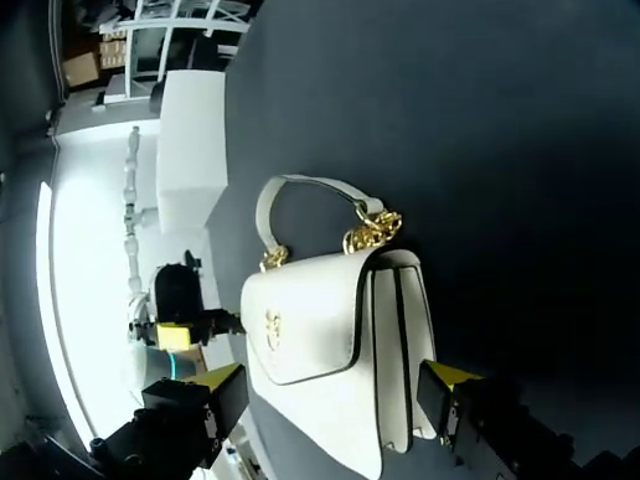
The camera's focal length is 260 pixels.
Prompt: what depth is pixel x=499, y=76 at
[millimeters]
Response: Pixel x=499, y=76 sits about 90 mm away.

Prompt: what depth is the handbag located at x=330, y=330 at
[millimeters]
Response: The handbag located at x=330, y=330 sits about 126 mm away.

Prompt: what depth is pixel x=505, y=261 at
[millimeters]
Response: Pixel x=505, y=261 sits about 102 mm away.

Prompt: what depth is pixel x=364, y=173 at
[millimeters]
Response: Pixel x=364, y=173 sits about 180 mm away.

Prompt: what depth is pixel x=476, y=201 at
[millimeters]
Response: Pixel x=476, y=201 sits about 113 mm away.

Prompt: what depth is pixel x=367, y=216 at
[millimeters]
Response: Pixel x=367, y=216 sits about 157 mm away.

